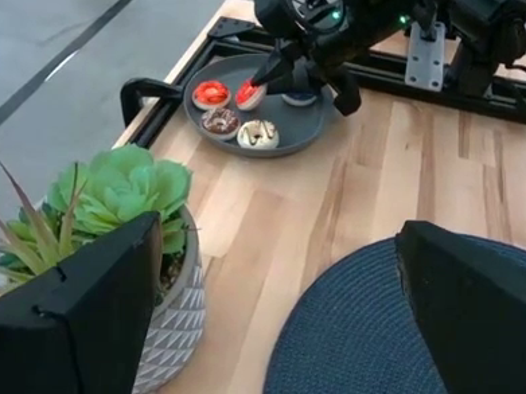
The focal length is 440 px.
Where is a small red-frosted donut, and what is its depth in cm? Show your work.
Pixel: (211, 94)
Edges: (193, 95), (230, 95)
Size in pixels = 230 - 193 = 37 px
Actual size ≈ 4.9 cm
Depth = focal length × actual size / size in pixels = 440 × 4.9 / 37 = 58.3 cm
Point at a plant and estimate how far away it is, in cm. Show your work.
Pixel: (131, 184)
Edges: (57, 179), (181, 206)
Size in pixels = √((181 - 57)² + (206 - 179)²) = 127 px
Actual size ≈ 8.4 cm
Depth = focal length × actual size / size in pixels = 440 × 8.4 / 127 = 29.1 cm
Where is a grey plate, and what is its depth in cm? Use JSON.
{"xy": [302, 121], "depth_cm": 56.1}
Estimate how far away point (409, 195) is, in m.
0.49
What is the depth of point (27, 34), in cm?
228.5
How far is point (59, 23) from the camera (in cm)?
236.6
